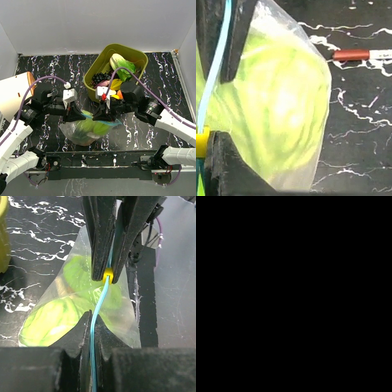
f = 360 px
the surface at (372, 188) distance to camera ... 39.9 cm
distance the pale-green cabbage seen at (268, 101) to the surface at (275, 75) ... 1.4 cm
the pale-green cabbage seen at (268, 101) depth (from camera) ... 18.5 cm
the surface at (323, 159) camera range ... 40.2 cm
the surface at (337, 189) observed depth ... 39.4 cm
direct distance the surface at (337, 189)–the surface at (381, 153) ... 6.3 cm
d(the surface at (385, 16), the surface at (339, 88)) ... 11.4 cm
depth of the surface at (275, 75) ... 18.7 cm
